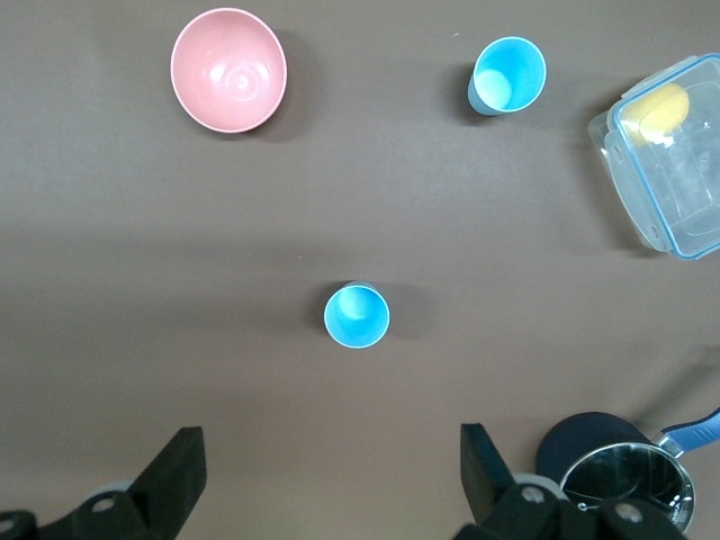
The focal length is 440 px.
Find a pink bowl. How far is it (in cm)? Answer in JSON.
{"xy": [228, 68], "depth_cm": 54.1}
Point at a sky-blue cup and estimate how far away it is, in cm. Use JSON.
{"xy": [511, 70], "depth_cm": 52.1}
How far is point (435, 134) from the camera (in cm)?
55.7
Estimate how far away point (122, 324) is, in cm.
61.4
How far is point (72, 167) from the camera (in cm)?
57.7
